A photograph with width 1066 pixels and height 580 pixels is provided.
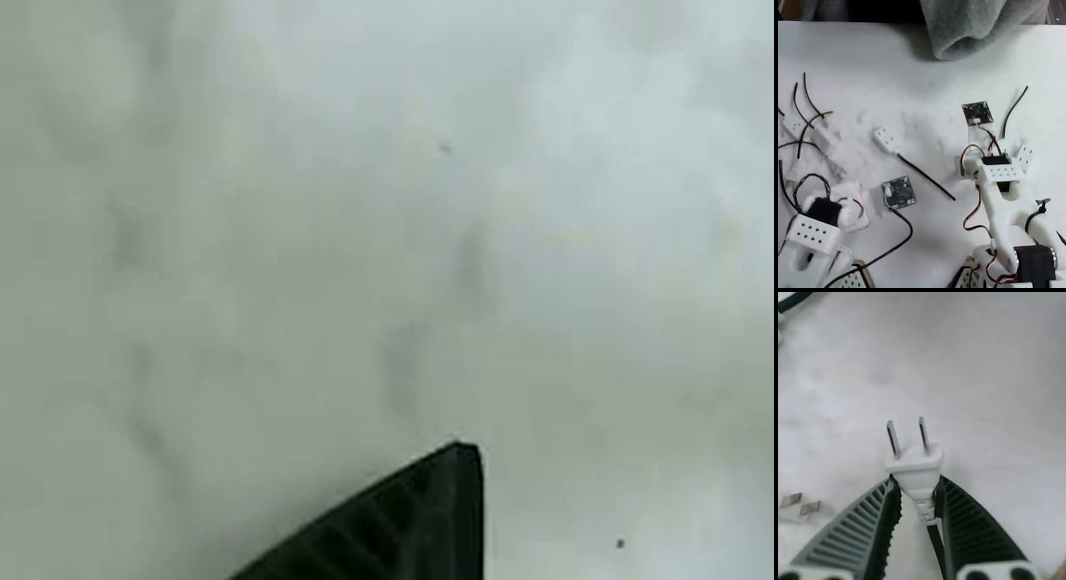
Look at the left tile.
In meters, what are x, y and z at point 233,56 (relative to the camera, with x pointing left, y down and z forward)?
(0.017, -0.026, 0.135)

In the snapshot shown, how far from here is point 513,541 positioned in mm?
135

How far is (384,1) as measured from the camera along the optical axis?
13.2cm

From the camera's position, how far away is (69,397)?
0.461 feet

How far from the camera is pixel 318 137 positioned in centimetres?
13.4

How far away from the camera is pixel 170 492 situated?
140 millimetres

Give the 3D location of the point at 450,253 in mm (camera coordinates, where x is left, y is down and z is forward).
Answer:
(-7, -4, 134)

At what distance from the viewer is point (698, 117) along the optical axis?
0.423 feet

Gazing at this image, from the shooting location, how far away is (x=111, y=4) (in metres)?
0.14

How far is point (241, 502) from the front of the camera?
139 millimetres

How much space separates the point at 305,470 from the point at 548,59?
0.05 meters

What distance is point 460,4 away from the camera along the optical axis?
13.1 cm

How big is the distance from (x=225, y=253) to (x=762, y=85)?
6.2 cm

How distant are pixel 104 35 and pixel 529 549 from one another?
74 mm

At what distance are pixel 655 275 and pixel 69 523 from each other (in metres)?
0.07

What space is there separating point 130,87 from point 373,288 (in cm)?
3.4

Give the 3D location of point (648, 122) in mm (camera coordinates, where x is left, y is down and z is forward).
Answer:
(-29, -18, 130)

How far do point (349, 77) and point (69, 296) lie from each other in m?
0.04
